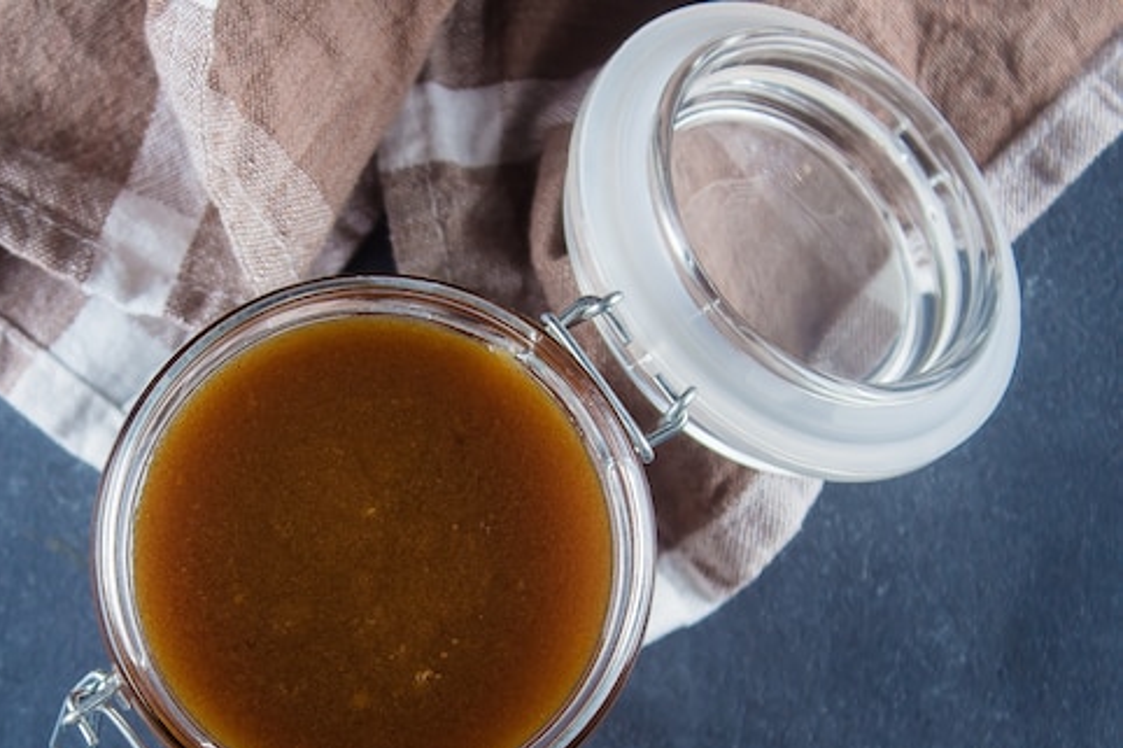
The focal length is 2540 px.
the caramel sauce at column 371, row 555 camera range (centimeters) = 42.0
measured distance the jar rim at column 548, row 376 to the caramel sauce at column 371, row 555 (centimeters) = 4.3
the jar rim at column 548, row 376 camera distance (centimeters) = 42.9
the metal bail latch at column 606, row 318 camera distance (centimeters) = 43.6
